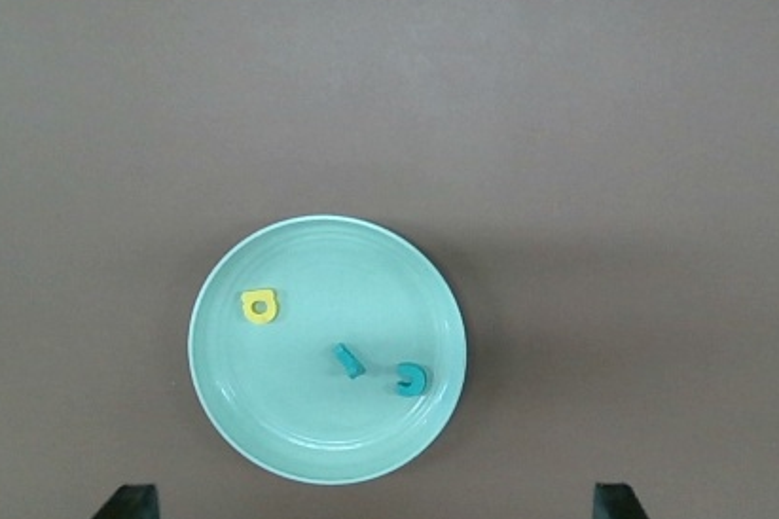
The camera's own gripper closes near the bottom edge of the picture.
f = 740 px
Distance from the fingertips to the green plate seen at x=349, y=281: 14.6 inches.
